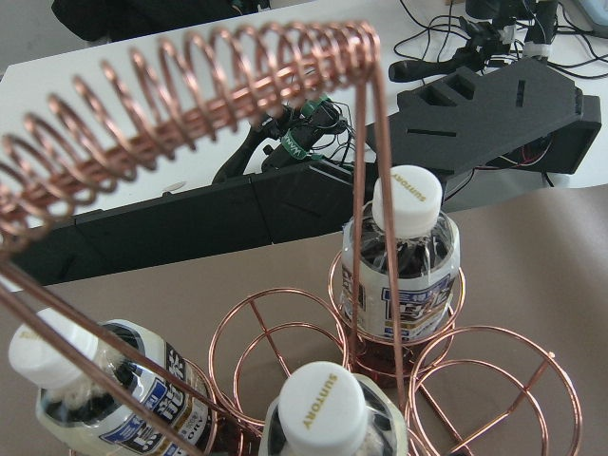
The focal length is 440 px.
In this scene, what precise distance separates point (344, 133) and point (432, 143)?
0.585 feet

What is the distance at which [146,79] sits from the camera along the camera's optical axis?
0.318 feet

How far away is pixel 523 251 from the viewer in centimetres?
41.5

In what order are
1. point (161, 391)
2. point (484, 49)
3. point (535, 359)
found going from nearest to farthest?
point (161, 391) → point (535, 359) → point (484, 49)

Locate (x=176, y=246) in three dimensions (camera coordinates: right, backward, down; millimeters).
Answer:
(-144, -495, 18)

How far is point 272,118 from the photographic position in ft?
1.92

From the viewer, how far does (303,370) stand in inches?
6.32

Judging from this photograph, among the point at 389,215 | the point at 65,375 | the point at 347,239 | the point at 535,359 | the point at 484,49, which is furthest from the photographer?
the point at 484,49

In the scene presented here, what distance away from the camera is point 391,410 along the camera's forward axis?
0.19 meters

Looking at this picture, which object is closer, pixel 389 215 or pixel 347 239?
pixel 389 215

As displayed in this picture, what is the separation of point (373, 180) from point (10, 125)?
2.371 feet

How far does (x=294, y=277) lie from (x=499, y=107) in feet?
0.97

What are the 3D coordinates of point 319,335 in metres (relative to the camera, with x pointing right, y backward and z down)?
(0.014, -0.393, 0.094)

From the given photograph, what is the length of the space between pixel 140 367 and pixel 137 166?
149 millimetres

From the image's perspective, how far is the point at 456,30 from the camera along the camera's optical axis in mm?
806

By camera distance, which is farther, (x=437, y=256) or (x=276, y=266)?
(x=276, y=266)

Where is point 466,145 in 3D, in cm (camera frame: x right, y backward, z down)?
(16.9, -45.9, -8.8)

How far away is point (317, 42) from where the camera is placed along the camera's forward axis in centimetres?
9.1

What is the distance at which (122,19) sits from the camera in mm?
1150

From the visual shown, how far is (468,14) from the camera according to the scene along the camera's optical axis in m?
0.83

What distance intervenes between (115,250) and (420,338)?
0.35 meters

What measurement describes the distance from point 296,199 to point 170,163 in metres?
0.32

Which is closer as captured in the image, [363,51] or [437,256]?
[363,51]
